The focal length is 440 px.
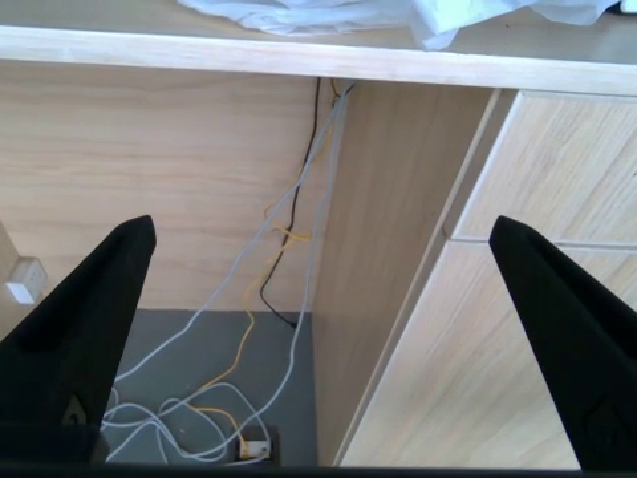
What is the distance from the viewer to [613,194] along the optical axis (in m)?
0.319

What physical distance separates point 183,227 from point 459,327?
727 mm

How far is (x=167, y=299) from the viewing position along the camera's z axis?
1.184 m

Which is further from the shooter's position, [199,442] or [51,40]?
[199,442]

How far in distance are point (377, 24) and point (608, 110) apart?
5.74 inches

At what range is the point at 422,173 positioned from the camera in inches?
17.10

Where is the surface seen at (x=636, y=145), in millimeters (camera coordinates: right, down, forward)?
(201, -59, 290)

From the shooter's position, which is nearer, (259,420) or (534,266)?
(534,266)

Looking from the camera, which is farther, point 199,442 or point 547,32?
point 199,442

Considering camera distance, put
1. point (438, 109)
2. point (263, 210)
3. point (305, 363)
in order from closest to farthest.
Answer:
point (438, 109), point (263, 210), point (305, 363)

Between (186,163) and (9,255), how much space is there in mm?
492

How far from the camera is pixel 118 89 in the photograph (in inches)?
30.25

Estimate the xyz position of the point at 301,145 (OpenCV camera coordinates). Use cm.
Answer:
(-3.0, -18.1, 86.6)

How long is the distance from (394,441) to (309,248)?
0.494 metres

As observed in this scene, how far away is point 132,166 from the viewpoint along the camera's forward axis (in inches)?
34.71

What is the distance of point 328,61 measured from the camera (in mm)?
245

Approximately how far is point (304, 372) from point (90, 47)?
3.298 ft

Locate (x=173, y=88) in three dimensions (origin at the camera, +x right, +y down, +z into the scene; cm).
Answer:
(-25.5, -26.5, 77.3)

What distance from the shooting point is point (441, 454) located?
0.715 m

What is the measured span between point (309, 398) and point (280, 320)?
22.7cm

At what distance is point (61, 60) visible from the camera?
0.231 meters

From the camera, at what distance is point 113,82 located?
0.758 metres

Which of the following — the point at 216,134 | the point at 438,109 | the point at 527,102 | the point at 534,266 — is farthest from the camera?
the point at 216,134
